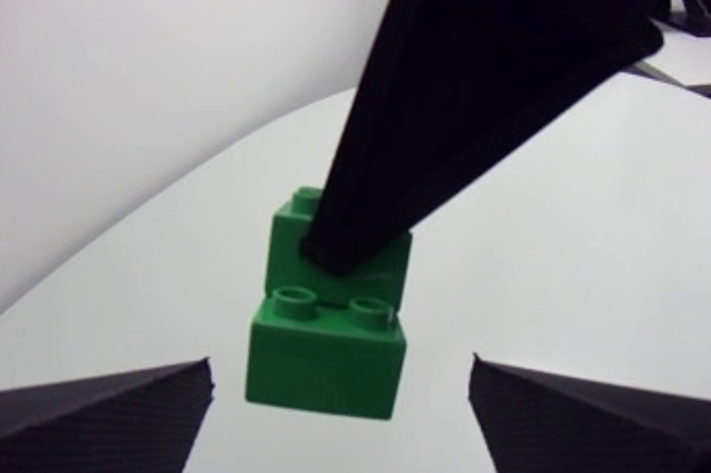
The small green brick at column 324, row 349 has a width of 31 mm.
